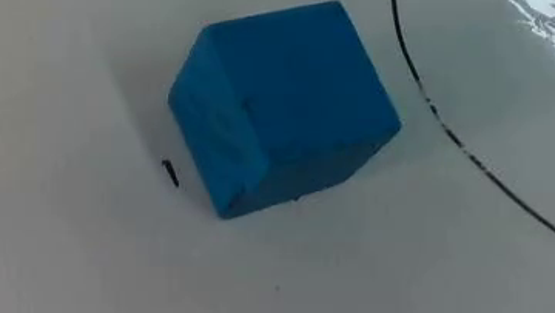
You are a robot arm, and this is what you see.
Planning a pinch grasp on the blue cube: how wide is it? 68 millimeters.
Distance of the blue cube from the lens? 281 millimeters.
